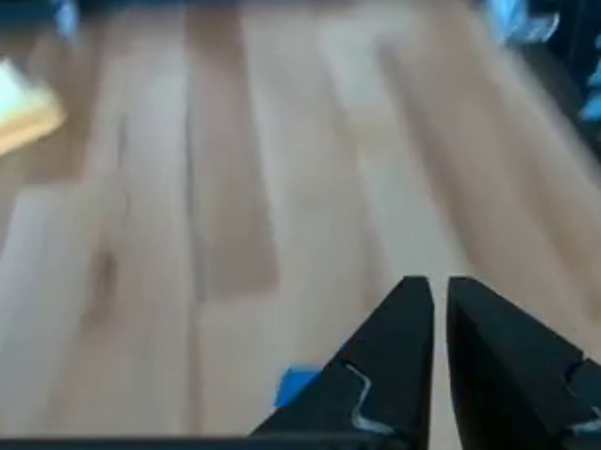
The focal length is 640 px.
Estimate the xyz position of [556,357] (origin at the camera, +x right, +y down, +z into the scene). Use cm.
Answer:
(3.0, 1.5, 7.2)

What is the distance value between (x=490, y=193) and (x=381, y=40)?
177 mm

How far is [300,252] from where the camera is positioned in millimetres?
325

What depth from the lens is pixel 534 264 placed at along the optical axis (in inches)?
12.00

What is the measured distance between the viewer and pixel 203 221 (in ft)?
1.135

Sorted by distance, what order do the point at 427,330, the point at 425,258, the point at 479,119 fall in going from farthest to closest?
the point at 479,119
the point at 425,258
the point at 427,330

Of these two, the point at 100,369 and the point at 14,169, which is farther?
the point at 14,169

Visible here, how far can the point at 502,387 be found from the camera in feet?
0.235

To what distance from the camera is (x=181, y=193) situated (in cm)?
36.3

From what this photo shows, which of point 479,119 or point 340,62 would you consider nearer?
point 479,119

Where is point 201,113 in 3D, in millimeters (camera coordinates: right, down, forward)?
(-61, -70, 415)

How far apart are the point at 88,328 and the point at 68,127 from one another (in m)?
0.160

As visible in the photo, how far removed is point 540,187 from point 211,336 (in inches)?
7.53

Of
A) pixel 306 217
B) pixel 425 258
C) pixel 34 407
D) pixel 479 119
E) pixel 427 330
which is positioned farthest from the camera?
pixel 479 119

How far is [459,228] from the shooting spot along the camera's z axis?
32.7 centimetres

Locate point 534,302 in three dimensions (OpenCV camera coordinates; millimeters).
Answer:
(109, 36, 290)

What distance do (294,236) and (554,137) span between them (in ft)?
0.560

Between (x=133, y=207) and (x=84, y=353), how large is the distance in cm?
9.1

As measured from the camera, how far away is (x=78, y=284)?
0.324m

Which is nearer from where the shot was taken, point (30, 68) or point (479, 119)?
point (479, 119)

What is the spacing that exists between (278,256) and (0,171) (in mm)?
177

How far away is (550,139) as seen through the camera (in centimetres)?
37.2

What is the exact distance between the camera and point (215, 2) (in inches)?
20.57
